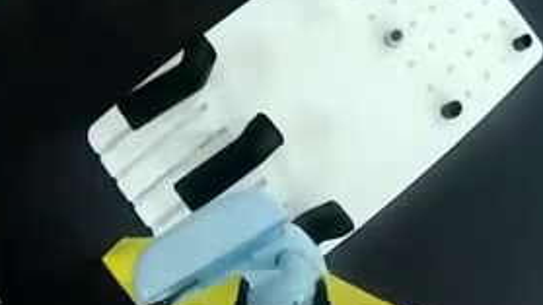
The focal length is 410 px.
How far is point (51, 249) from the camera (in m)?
0.25
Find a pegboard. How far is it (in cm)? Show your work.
Location: (390, 28)
Endpoints: (244, 6), (396, 195)
Apparent size = sqrt((396 - 244)^2 + (195 - 6)^2) = 243 px
Real size: about 15.8 cm
Depth = focal length * real size / apparent size = 410 * 15.8 / 243 = 26.7 cm
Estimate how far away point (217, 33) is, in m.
0.26
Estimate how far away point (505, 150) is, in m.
0.26
